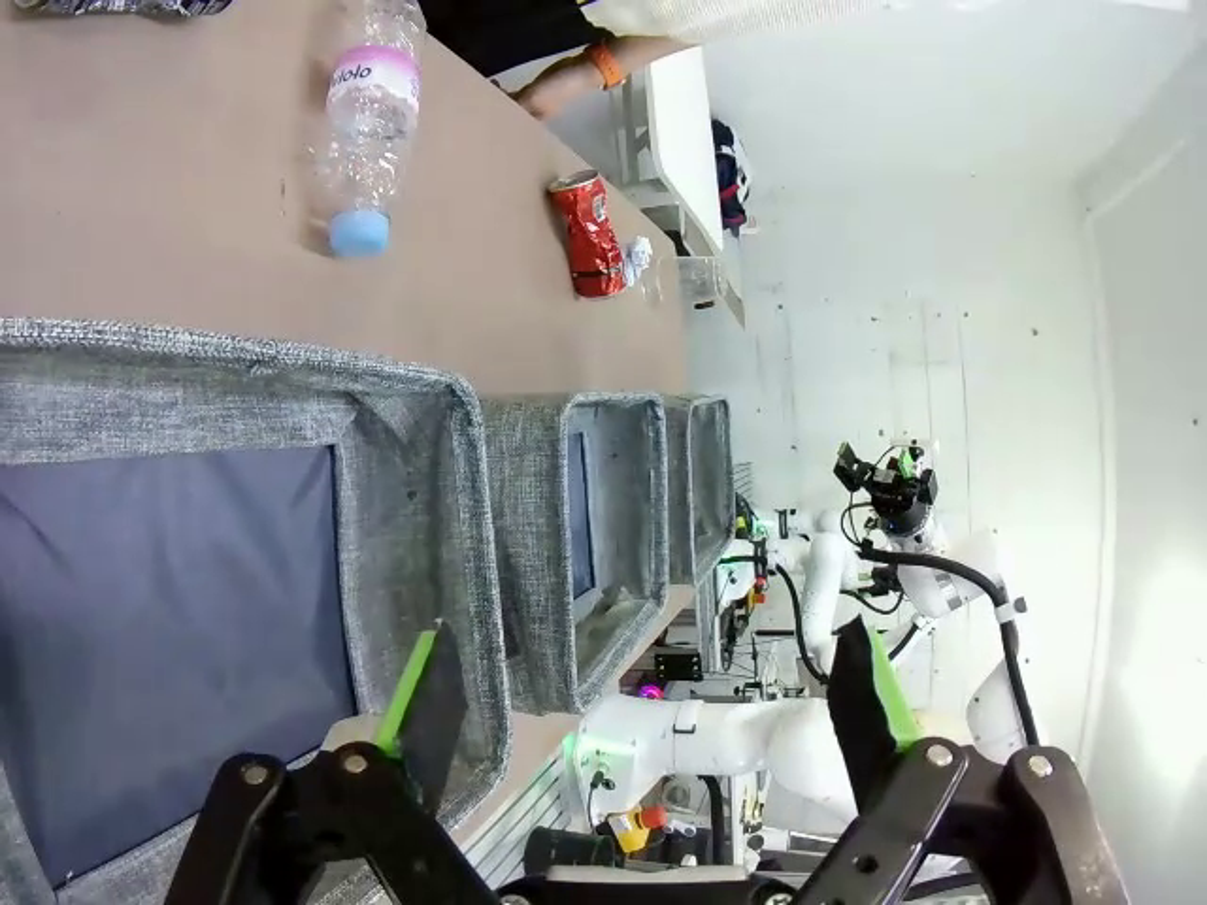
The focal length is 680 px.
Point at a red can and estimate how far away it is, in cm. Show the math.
Position in the image: (579, 197)
Endpoints: (565, 241), (611, 229)
Apparent size = √((611 − 565)² + (241 − 229)²) = 48 px
Physical size ≈ 4.7 cm
Depth = focal length × physical size / apparent size = 680 × 4.7 / 48 = 66.6 cm
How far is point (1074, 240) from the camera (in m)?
2.954
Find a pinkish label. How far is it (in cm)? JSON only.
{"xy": [366, 66], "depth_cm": 31.2}
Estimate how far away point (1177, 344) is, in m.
2.122
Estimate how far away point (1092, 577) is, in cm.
307.1
